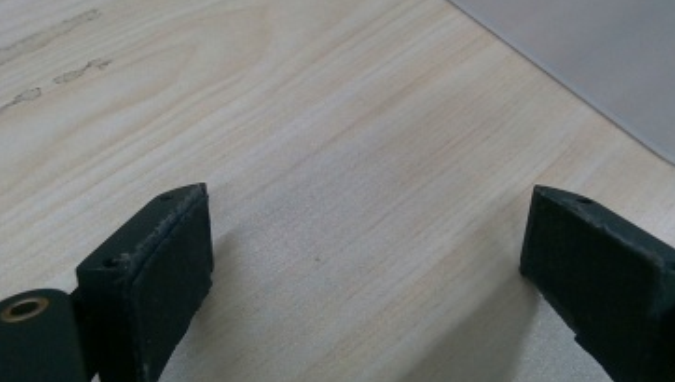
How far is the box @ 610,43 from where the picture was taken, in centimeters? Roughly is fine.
14 centimeters
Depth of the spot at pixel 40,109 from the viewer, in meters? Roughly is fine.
0.13 meters
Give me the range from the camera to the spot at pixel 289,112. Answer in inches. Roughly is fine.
5 inches
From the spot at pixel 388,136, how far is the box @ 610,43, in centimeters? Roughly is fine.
9 centimeters
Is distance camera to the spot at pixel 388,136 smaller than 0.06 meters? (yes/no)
No
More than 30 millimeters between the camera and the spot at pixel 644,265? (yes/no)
Yes
